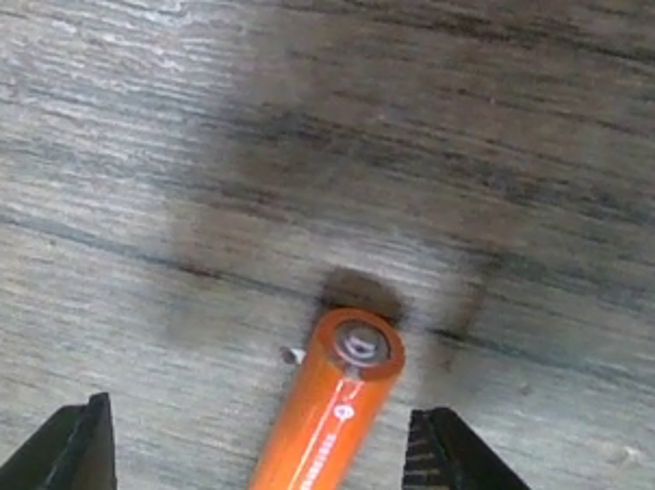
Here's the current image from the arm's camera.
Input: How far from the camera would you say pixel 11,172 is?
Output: 3.7 in
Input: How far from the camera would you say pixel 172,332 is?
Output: 4.2 in
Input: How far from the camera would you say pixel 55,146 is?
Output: 3.6 in
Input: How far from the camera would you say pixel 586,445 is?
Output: 4.1 in
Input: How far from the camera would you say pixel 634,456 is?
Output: 4.1 in
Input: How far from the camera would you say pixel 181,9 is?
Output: 3.1 in
